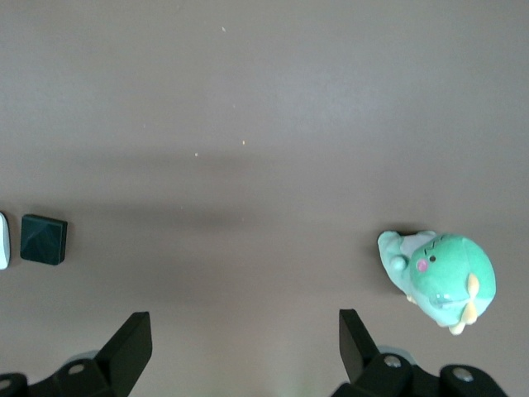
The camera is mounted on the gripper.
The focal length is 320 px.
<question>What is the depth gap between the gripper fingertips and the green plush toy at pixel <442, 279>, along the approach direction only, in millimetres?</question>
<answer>237</answer>
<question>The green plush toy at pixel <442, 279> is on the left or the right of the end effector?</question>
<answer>right</answer>
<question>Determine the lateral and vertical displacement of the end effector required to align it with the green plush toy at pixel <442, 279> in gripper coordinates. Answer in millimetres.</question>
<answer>right by 240 / down by 71</answer>
